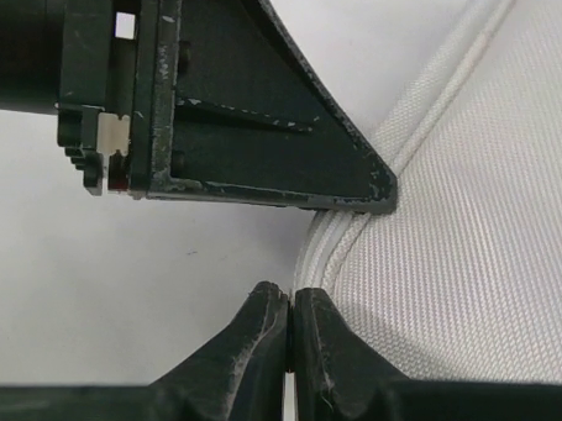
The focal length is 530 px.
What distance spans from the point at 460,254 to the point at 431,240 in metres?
0.010

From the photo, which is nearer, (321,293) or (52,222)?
(321,293)

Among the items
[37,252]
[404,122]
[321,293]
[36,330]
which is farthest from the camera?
[37,252]

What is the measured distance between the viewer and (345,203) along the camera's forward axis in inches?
6.73

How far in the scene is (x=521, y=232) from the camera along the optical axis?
0.515 ft

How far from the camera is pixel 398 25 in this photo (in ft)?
1.058

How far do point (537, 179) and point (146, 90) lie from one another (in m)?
0.119

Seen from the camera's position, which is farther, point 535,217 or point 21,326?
point 21,326

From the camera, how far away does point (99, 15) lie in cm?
13.3

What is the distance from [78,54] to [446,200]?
0.380 ft

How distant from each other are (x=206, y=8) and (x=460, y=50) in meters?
0.095

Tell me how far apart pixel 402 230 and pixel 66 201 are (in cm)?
23.8

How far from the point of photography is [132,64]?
0.140 m

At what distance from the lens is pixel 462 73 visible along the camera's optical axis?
0.192m

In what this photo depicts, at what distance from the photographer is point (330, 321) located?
11.3 centimetres

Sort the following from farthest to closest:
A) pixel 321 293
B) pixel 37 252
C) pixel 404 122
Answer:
pixel 37 252 → pixel 404 122 → pixel 321 293

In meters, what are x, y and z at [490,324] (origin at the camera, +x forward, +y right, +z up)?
(0.148, 0.060, -0.032)

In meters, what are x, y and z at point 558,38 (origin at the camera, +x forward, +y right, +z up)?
(0.188, 0.099, 0.061)

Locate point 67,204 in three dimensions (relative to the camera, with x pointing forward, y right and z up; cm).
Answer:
(33.4, -13.2, 0.4)

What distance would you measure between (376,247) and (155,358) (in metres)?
0.145

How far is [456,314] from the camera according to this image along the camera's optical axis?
5.98 inches

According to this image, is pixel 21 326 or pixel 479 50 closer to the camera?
pixel 479 50

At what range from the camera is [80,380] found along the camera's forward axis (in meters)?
0.270
